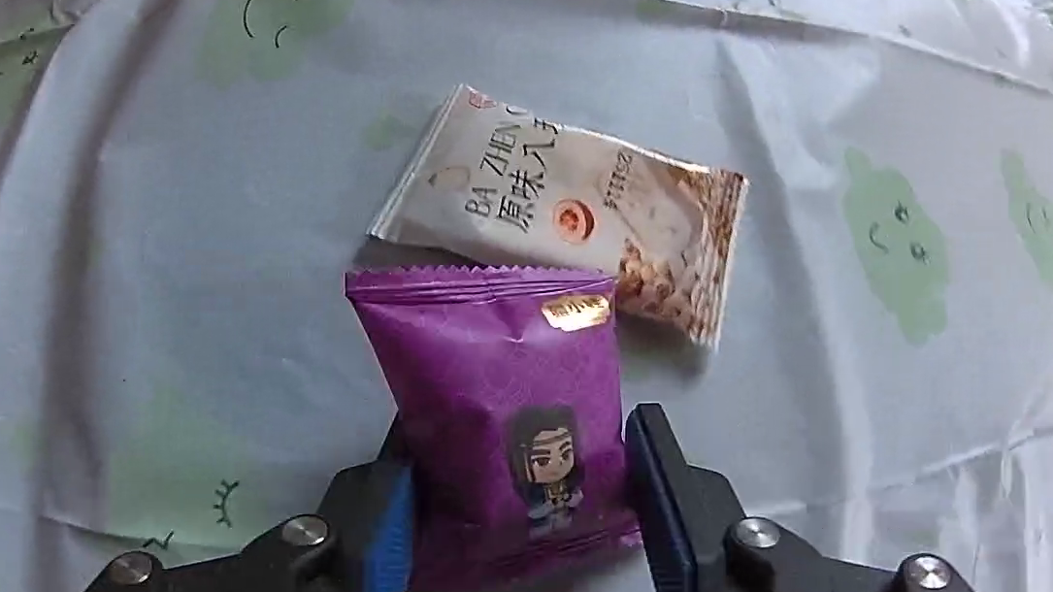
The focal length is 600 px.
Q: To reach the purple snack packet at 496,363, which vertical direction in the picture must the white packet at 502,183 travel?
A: Down
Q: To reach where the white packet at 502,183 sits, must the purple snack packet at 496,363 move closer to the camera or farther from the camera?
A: Farther
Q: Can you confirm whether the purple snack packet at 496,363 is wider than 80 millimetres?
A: No
